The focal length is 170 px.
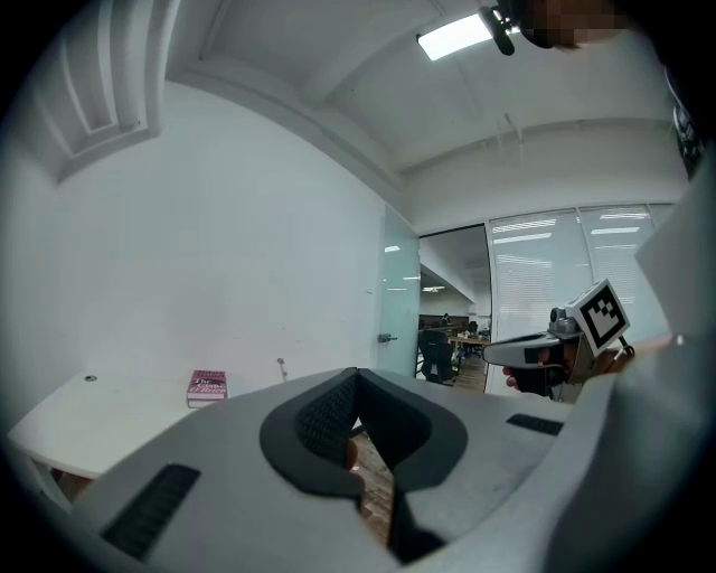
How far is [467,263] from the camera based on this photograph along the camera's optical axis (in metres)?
2.88

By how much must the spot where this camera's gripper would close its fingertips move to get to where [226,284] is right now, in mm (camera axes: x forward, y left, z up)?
(650, 702, 62)

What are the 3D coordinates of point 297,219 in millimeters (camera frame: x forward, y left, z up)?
(1073, 417, 455)

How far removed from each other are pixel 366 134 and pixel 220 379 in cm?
291.1

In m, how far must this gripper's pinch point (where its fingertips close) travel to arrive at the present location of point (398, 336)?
1.94

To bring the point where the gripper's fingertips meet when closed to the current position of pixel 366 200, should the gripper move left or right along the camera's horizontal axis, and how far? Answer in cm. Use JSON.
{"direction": "right", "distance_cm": 7.5}

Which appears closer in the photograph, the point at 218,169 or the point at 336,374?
the point at 336,374

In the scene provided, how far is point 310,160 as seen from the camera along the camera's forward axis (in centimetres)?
114.6

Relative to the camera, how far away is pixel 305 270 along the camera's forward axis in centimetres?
111.6

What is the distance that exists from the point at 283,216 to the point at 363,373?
1149mm

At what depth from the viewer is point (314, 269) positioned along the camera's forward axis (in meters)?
1.17

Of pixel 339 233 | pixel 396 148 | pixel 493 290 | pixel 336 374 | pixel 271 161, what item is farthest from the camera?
pixel 396 148

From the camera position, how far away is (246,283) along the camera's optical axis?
0.84 metres

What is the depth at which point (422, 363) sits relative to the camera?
7.809ft

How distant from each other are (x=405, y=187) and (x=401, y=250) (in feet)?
4.26

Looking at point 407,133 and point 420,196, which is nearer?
point 407,133

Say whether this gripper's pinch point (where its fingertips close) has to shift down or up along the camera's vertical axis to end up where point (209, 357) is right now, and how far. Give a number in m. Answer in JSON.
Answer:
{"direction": "down", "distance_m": 0.313}

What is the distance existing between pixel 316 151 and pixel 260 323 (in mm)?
1405

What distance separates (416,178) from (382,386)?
123.26 inches

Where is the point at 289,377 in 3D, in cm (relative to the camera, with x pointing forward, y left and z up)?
(97.4, 44.7, -59.3)

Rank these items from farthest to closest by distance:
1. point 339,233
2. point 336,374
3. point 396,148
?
1. point 396,148
2. point 339,233
3. point 336,374

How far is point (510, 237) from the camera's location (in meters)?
1.58

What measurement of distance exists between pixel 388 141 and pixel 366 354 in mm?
2765

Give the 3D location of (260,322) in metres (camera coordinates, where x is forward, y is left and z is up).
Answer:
(0.880, 0.562, -0.210)

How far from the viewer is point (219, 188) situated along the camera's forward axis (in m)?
0.71

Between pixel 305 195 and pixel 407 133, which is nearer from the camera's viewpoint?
pixel 305 195

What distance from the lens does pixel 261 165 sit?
874 mm
